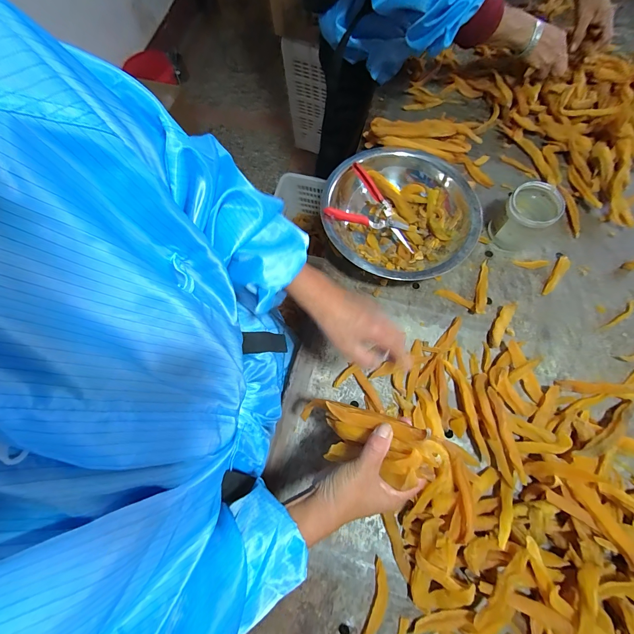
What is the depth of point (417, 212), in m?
0.540
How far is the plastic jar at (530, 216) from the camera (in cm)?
56.3
